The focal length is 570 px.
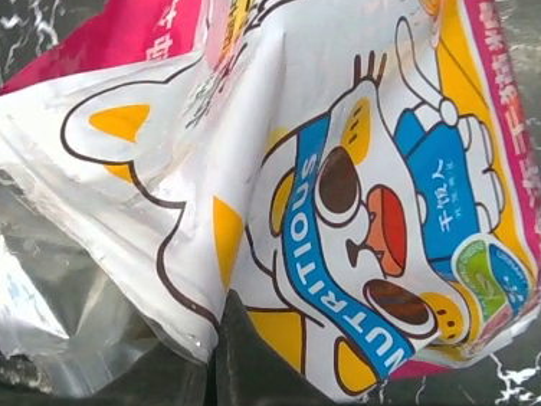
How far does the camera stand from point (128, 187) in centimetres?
12.0

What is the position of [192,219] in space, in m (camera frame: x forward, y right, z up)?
(0.112, -0.016, -0.003)

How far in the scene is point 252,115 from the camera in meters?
0.12

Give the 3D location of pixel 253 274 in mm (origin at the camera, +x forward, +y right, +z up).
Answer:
(137, -4, -17)

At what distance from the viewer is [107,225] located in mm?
114

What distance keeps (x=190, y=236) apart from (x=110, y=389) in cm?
3.7

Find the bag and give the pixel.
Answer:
[333,136]

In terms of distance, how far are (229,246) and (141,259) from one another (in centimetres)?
1.7

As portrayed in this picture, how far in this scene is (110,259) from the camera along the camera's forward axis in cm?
10.8

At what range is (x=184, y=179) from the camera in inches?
4.68

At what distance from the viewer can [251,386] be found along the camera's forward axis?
83 millimetres

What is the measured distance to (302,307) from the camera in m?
0.15

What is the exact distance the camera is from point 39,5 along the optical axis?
43.8 centimetres
